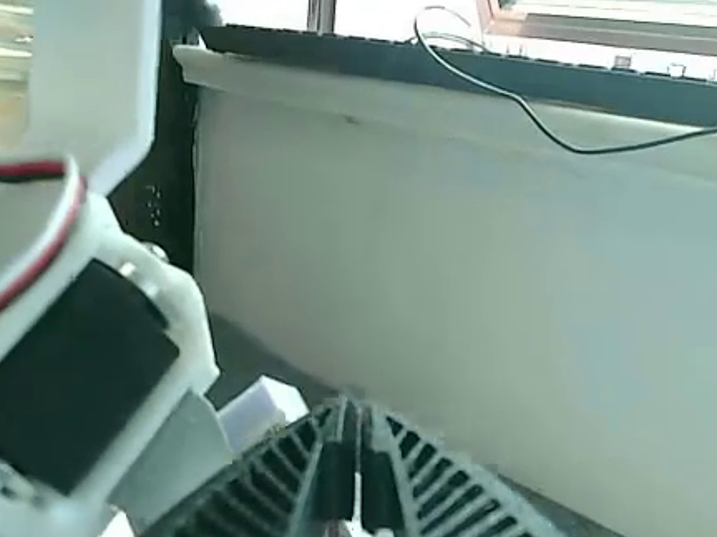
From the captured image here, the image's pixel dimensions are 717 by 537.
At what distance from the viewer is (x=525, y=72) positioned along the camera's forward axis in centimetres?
44.6

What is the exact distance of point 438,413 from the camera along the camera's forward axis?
57.9 centimetres

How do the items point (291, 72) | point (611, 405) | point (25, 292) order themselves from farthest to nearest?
point (291, 72)
point (611, 405)
point (25, 292)

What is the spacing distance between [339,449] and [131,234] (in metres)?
0.66

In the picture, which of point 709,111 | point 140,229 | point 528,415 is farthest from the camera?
point 140,229

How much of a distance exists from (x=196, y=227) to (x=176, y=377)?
647mm

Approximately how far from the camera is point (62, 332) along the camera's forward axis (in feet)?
0.39

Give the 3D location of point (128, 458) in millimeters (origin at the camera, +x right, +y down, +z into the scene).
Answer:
(-40, 33, 133)

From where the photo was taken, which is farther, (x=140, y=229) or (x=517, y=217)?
(x=140, y=229)

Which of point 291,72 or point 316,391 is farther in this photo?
point 316,391

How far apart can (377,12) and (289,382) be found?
45.9 cm

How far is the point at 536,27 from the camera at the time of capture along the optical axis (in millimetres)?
954

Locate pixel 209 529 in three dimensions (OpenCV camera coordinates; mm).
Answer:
(-19, 33, 95)

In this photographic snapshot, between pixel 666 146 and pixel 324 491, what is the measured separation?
1.130 feet

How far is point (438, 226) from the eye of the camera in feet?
1.79

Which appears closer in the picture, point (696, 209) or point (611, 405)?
point (696, 209)

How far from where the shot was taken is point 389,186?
0.57 m

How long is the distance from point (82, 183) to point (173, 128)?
63.0 centimetres

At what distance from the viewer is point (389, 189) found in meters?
0.57

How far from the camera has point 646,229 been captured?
0.44m

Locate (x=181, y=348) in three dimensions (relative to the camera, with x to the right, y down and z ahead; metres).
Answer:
(-0.031, 0.014, 0.135)

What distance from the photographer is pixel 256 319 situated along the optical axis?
72.1 cm

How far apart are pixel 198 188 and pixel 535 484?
43.1 cm
